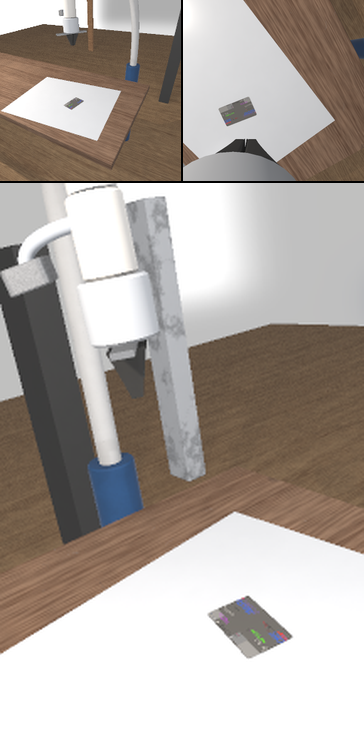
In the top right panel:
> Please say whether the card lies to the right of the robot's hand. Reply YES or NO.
NO.
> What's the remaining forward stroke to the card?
Roughly 254 mm.
